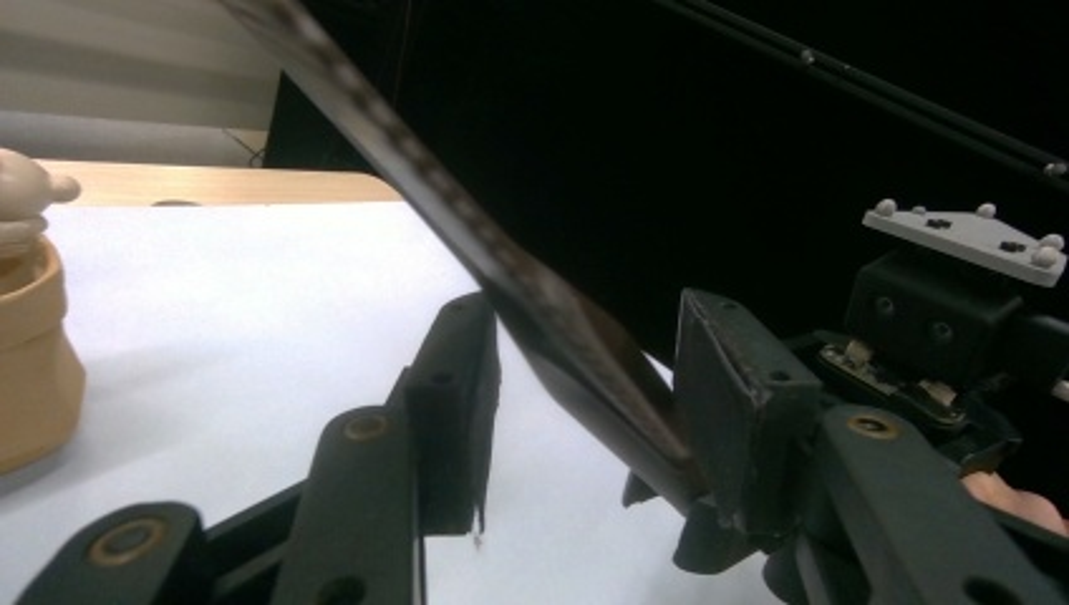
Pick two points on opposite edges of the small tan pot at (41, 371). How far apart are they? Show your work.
True size ≈ 7.8 cm
Edge pixels: (42, 238), (42, 455)
Apparent size = 455 - 238 = 217 px
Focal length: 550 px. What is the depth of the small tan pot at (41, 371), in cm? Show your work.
Depth = focal length · true size / apparent size = 550 · 7.8 / 217 = 19.8 cm
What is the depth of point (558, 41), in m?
1.133
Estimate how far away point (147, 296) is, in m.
0.293
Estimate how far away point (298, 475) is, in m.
0.243
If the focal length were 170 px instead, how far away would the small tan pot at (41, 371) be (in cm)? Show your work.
Depth = focal length · true size / apparent size = 170 · 7.8 / 217 = 6.1 cm
